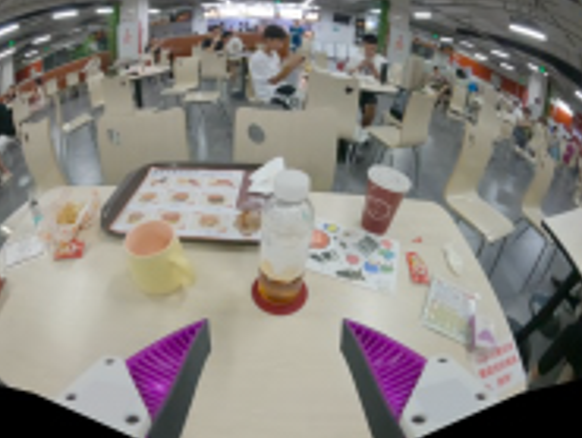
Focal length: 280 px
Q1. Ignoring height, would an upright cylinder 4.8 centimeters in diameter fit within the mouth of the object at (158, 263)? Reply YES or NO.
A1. YES

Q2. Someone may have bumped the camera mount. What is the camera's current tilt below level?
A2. Approximately 39 deg

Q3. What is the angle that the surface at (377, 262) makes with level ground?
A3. Approximately 2 deg

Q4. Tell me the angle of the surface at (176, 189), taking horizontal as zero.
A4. Approximately 3 deg

